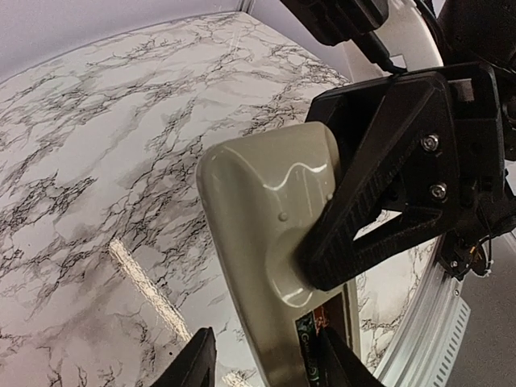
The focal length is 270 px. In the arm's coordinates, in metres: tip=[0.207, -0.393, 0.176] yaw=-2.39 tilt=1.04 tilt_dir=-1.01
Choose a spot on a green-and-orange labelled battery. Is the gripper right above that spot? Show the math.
Green-and-orange labelled battery: at (310, 345)
Going straight down, the gripper lands at: (265, 340)
Offset right in the image ≈ 0.014 m
Offset up in the image ≈ -0.003 m
Image right, in the arm's axes = (cos(yaw), sin(yaw)) = (cos(-2.39), sin(-2.39)) = (-0.731, -0.683)
Image up, in the arm's axes = (-sin(yaw), cos(yaw)) = (0.683, -0.731)
Move = offset right × image right + offset up × image up = 0.014 × (-0.731, -0.683) + (-0.003) × (0.683, -0.731) = (-0.012, -0.007) m
Target = tip + move = (0.207, -0.393) + (-0.012, -0.007) = (0.195, -0.400) m
Length of the move = √((-0.012)² + (-0.007)²) = 0.014 m
Lined up (within 0.02 m)? 0.014 < 0.02, so yes
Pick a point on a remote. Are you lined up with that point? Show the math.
Remote: at (266, 210)
Going straight down, the gripper lands at: (265, 340)
Offset right in the image ≈ -0.014 m
Offset up in the image ≈ 0.029 m
Image right, in the arm's axes = (cos(yaw), sin(yaw)) = (cos(-2.39), sin(-2.39)) = (-0.731, -0.683)
Image up, in the arm's axes = (-sin(yaw), cos(yaw)) = (0.683, -0.731)
Move = offset right × image right + offset up × image up = -0.014 × (-0.731, -0.683) + 0.029 × (0.683, -0.731) = (0.030, -0.012) m
Target = tip + move = (0.207, -0.393) + (0.030, -0.012) = (0.237, -0.405) m
Length of the move = √(0.030² + (-0.012)²) = 0.032 m
Lined up (within 0.02 m)? 0.032 ≥ 0.02, so no
